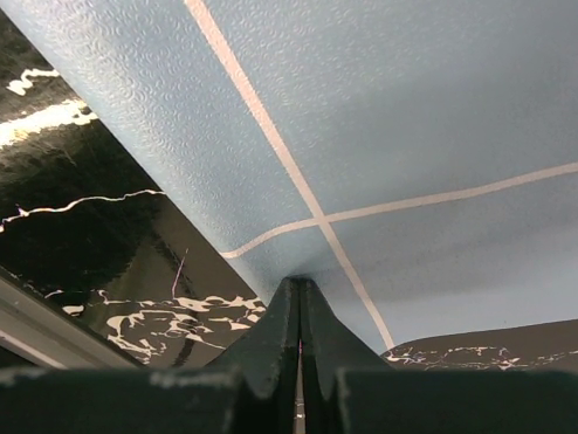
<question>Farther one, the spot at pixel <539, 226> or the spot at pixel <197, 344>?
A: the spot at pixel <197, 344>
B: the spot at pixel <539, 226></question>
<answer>A</answer>
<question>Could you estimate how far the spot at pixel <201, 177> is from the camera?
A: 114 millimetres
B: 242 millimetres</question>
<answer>A</answer>
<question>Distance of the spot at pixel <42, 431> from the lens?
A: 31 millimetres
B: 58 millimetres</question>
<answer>A</answer>
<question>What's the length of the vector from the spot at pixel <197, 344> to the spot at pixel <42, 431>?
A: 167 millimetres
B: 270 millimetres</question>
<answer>A</answer>
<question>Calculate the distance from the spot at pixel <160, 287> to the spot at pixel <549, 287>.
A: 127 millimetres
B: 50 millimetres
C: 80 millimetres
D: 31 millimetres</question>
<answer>A</answer>
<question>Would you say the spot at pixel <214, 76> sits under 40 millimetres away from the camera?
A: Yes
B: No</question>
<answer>B</answer>
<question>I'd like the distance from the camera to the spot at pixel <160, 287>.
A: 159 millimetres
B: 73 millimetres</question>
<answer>A</answer>
